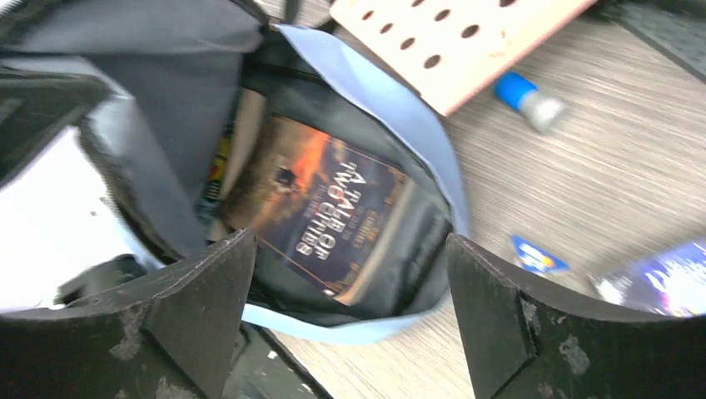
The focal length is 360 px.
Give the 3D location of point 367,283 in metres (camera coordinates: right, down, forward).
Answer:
(0.012, 0.081, 0.350)

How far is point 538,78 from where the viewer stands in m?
0.357

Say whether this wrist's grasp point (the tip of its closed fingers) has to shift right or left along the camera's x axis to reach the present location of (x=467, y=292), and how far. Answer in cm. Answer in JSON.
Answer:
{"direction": "right", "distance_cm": 4.1}

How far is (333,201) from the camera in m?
0.376

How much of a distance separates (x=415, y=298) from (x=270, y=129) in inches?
10.16

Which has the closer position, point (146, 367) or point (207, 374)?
point (146, 367)

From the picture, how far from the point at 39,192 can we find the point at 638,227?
0.763m

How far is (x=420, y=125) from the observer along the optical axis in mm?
303

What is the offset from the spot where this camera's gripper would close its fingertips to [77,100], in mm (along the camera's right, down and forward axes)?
(-144, -70, 39)

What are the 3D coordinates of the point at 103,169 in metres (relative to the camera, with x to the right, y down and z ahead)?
(-0.150, -0.018, 0.212)

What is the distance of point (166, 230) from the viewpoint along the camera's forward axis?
9.56 inches

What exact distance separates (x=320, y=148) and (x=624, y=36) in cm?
31.1

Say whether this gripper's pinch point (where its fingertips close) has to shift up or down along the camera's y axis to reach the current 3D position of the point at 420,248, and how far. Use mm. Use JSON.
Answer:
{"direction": "down", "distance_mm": 29}

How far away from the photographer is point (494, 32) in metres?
0.306

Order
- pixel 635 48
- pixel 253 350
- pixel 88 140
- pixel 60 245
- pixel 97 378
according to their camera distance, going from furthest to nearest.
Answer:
pixel 60 245 → pixel 253 350 → pixel 635 48 → pixel 88 140 → pixel 97 378

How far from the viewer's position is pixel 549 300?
7.9 centimetres

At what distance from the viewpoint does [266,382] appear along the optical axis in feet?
1.318

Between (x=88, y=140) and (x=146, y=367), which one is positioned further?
(x=88, y=140)

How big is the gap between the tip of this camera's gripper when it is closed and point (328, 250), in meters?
0.219

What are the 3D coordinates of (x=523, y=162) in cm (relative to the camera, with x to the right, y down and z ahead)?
(16.1, -3.7, 34.4)

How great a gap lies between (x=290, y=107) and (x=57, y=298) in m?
0.312

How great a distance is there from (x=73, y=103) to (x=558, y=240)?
36.3cm

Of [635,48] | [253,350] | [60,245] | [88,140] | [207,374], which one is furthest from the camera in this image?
[60,245]

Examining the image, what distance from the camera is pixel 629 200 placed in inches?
11.84

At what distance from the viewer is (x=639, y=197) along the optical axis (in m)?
0.298

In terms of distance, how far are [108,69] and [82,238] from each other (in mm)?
509
